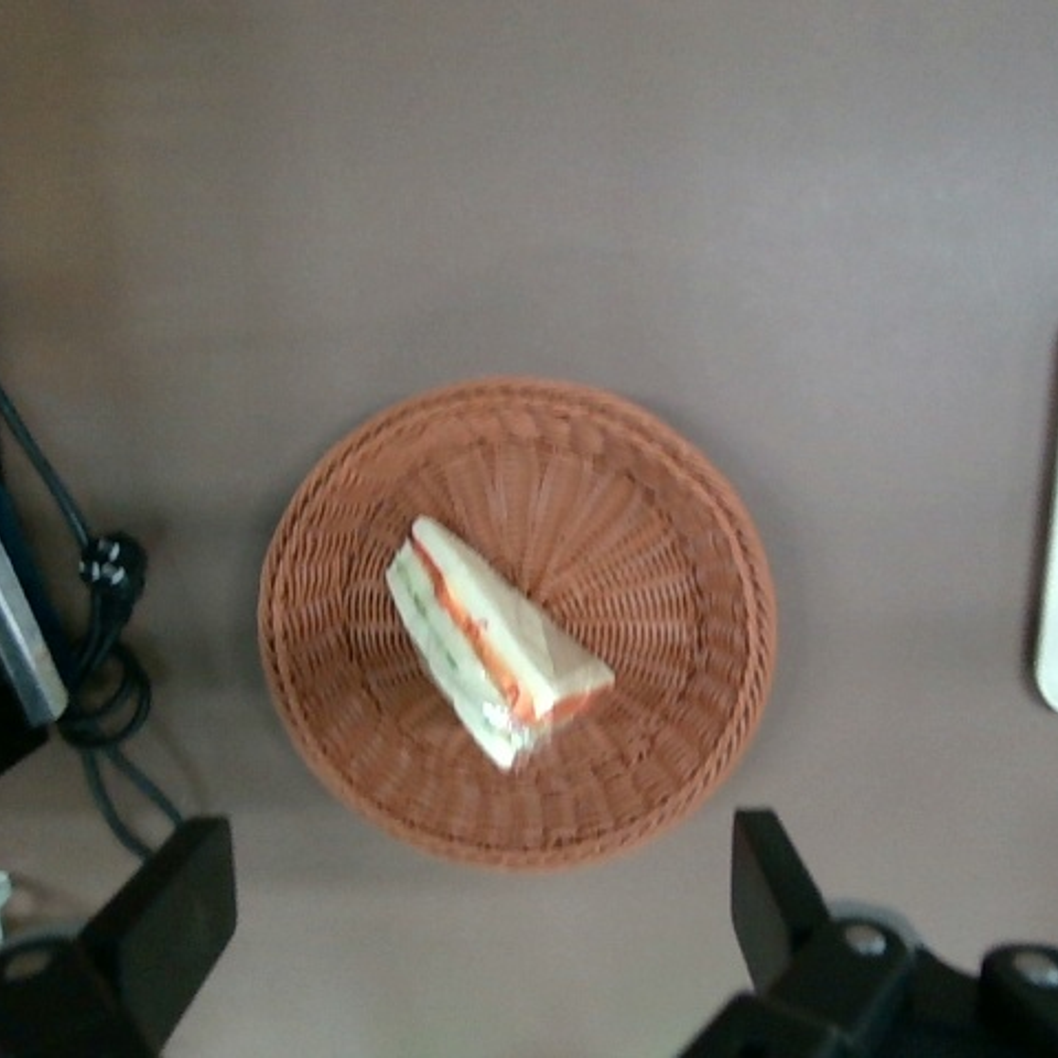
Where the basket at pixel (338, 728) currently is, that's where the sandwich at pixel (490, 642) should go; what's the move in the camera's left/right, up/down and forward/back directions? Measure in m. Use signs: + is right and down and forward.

-0.102, +0.062, +0.078

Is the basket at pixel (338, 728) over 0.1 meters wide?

Yes

